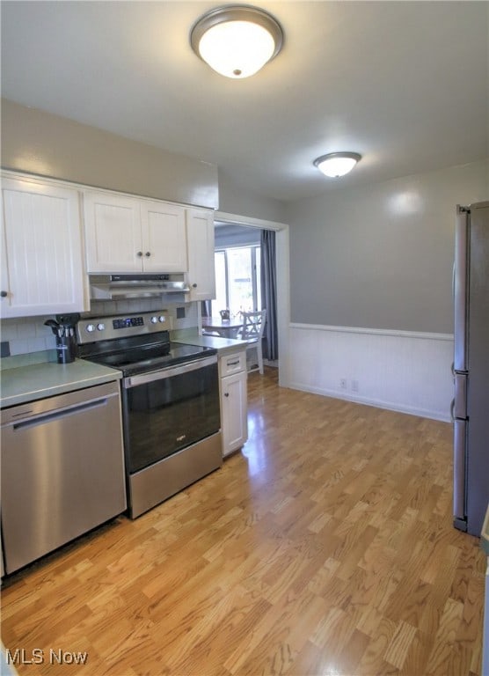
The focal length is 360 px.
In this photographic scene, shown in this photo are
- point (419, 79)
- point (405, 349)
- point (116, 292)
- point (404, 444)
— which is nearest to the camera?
point (419, 79)

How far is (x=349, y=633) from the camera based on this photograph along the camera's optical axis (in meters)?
1.50

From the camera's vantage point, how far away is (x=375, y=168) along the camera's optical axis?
129 inches

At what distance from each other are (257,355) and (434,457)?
3.15 metres

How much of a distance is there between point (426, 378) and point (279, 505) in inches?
87.4

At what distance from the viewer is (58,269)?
84.8 inches

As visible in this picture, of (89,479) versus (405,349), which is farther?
(405,349)

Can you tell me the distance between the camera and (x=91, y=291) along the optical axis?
2344 millimetres

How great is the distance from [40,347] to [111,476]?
96cm

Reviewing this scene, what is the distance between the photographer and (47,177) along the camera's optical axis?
2078 millimetres

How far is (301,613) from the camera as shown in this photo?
1597mm

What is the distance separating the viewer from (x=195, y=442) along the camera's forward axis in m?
2.62

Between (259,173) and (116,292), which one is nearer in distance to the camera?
(116,292)

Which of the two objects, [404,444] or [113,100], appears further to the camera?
[404,444]

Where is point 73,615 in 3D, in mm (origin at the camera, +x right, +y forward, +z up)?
(-772, 1610, -1252)

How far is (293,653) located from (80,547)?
1.28 m

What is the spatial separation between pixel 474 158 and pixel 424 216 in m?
0.59

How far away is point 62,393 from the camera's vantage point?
185 cm

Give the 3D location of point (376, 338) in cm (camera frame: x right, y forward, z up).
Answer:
(148, 399, 0)

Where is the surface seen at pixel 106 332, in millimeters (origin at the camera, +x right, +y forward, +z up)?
(-972, 2520, 40)

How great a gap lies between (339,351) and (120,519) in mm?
3000

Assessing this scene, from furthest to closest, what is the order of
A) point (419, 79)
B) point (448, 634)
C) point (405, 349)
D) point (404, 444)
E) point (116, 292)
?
point (405, 349)
point (404, 444)
point (116, 292)
point (419, 79)
point (448, 634)

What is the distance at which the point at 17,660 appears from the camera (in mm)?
1423
